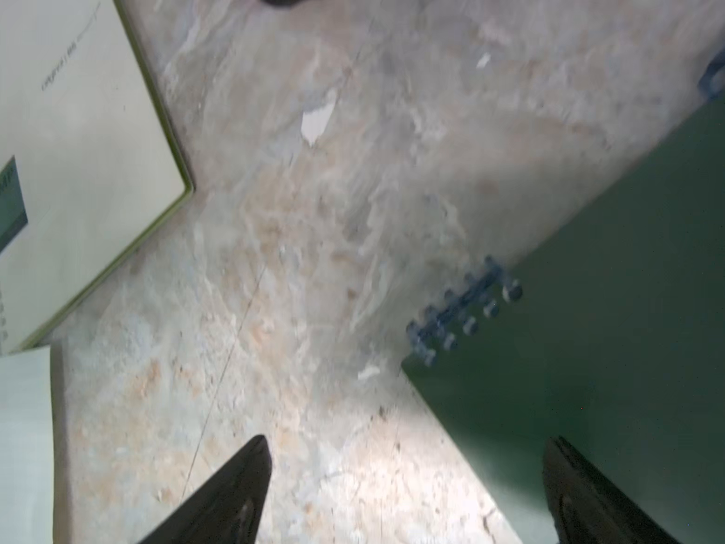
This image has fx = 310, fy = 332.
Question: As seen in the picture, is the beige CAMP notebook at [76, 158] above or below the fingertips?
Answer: In the picture, the beige CAMP notebook at [76, 158] is above the fingertips.

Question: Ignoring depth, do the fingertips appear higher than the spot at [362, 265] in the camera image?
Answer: No.

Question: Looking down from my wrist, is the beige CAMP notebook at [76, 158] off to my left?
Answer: yes

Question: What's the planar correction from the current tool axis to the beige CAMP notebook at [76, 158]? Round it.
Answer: The alignment correction needed for the beige CAMP notebook at [76, 158] in the gripper's own frame is 22cm left and 6cm up.

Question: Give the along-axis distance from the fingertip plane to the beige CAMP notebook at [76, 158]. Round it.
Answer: The forward distance from the fingertips along the gripper's axis to the beige CAMP notebook at [76, 158] is 16cm.

